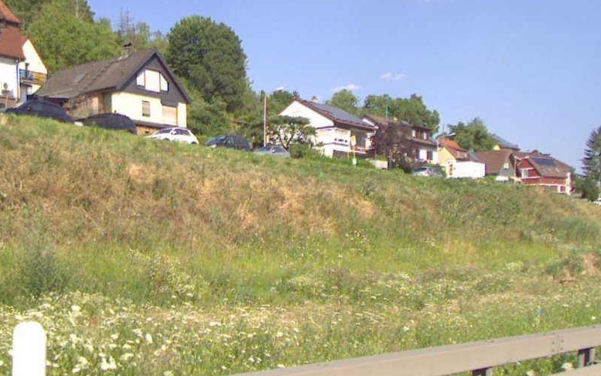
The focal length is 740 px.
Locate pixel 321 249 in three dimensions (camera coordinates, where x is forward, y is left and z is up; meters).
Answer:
(28.84, -0.75, -2.27)

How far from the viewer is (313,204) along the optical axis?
3510cm

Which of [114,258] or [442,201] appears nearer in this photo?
[114,258]

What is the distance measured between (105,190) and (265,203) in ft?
30.7

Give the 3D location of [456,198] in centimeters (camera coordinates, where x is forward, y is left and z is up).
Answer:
(4939, -948, -75)

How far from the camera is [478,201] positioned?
5256cm

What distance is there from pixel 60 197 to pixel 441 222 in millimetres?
25716

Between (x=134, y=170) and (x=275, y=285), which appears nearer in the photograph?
(x=275, y=285)

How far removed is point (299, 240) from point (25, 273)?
14.7 m

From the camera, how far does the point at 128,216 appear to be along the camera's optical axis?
2290 cm

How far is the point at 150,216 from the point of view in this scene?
23372 millimetres

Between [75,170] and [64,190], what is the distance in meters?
1.76

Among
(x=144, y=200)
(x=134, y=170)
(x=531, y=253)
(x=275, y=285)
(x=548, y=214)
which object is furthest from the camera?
(x=548, y=214)

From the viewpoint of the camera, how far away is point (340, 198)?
39.1 metres

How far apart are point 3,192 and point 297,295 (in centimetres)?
813

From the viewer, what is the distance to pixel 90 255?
53.3 feet

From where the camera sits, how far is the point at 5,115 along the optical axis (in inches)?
1094

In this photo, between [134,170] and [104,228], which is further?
[134,170]

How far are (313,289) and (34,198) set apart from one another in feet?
26.8

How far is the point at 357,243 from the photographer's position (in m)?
32.1

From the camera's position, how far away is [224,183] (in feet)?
101

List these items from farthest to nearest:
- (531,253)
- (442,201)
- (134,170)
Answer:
(442,201), (531,253), (134,170)

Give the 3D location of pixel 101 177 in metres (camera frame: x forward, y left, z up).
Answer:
(22.92, 6.22, 0.35)
